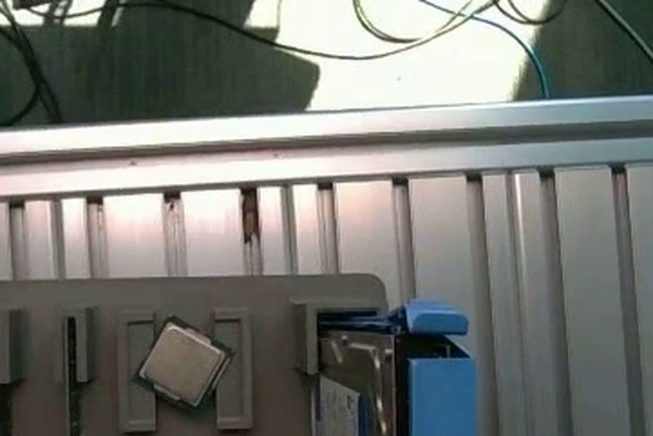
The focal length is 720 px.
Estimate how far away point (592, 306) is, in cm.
38.0
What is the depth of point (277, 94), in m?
1.221
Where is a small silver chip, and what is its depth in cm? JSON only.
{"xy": [185, 364], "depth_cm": 34.9}
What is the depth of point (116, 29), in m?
1.216
